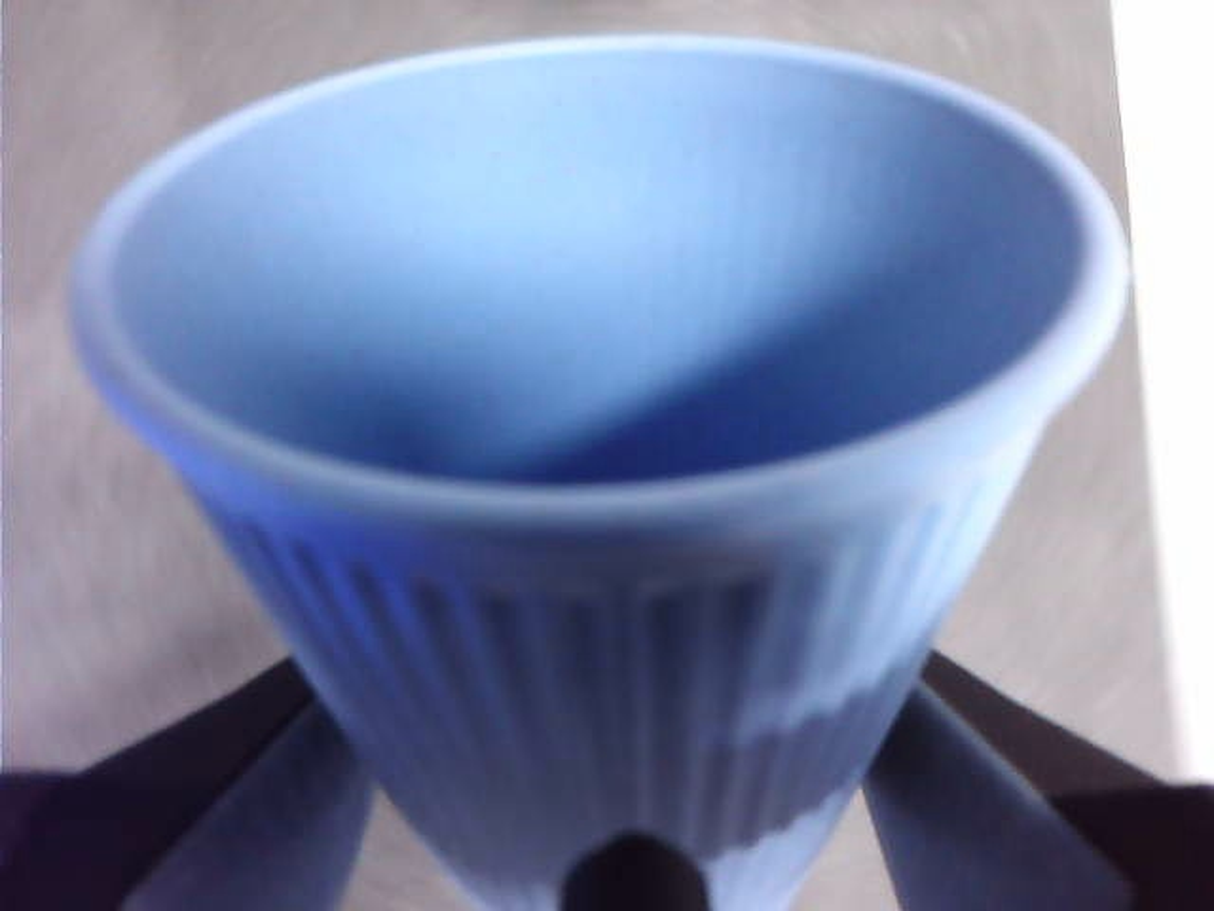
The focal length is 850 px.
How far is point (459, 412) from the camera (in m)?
0.117
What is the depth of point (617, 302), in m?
0.117
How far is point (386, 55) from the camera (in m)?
0.212
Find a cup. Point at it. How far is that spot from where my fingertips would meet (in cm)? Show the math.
Where the fingertips would meet: at (621, 617), depth ≈ 13.4 cm
Cup: at (604, 384), depth ≈ 12.3 cm
Ahead = object depth - fingertip depth = 12.3 - 13.4 = -1.1 cm
Right of the fingertips ≈ -0.2 cm
Down from the fingertips ≈ -3.6 cm
Distance = sqrt(ahead^2 + right^2 + down^2) = sqrt((-1.1)^2 + (-0.2)^2 + (-3.6)^2) = 3.8 cm
